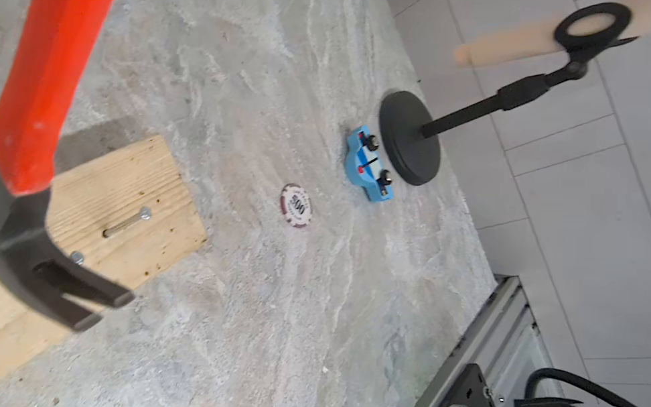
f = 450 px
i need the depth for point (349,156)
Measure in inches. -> 19.9
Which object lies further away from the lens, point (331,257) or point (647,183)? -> point (647,183)
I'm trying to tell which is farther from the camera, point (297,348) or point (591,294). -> point (591,294)
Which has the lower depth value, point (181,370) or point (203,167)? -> point (181,370)
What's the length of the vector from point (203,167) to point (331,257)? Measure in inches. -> 6.4
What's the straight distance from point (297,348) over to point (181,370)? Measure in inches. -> 4.7
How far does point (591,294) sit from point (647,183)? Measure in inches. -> 6.2
